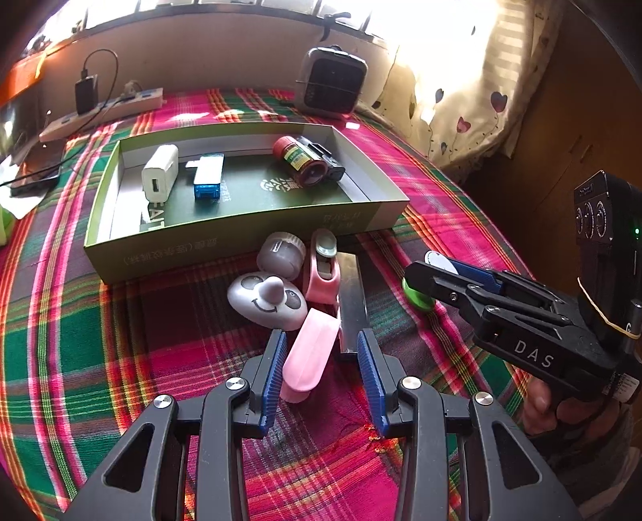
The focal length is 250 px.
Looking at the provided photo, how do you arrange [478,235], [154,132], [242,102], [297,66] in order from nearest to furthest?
[154,132] < [478,235] < [242,102] < [297,66]

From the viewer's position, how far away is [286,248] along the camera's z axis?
141 mm

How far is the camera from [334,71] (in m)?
0.32

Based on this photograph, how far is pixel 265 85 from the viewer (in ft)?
1.47

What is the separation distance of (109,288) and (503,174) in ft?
3.70

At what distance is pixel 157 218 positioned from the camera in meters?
0.15

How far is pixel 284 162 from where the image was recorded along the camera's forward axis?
0.722 ft

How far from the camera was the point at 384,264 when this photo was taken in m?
0.20

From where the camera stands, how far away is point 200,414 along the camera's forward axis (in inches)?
2.55

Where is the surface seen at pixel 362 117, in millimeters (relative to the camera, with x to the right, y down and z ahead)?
(97, -355, 481)

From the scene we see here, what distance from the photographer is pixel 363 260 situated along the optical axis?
191 millimetres

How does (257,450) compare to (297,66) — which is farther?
(297,66)

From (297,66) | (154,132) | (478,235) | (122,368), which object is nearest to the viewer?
(122,368)

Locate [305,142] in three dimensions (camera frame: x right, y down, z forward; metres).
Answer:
(-0.016, -0.140, 0.238)

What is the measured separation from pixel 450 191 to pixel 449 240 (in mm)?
151

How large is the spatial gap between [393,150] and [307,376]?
404 millimetres

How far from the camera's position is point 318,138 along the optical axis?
270 mm

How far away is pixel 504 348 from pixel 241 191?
21.3 cm

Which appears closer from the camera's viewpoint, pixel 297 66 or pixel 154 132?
pixel 154 132

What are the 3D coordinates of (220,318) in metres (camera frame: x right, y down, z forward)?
(-0.057, 0.026, 0.130)

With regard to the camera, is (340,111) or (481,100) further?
(481,100)

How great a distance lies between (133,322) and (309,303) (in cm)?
10.9

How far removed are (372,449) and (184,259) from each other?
154 millimetres
